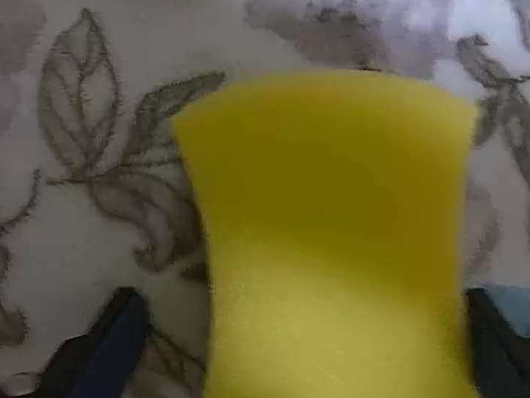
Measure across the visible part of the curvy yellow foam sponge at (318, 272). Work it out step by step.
Actual span ≈ 5.8 cm
Edges: (210, 278), (460, 265)
Span in pixels = √((460 − 210)² + (278 − 265)²) = 250 px
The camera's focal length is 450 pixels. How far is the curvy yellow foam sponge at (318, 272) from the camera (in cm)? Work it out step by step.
Depth = focal length × actual span ÷ span in pixels = 450 × 5.8 ÷ 250 = 10.4 cm
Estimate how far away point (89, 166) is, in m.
0.120
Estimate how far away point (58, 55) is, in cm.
12.1
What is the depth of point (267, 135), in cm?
9.9
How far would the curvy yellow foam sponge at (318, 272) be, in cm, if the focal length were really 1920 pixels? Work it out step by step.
Depth = focal length × actual span ÷ span in pixels = 1920 × 5.8 ÷ 250 = 44.5 cm
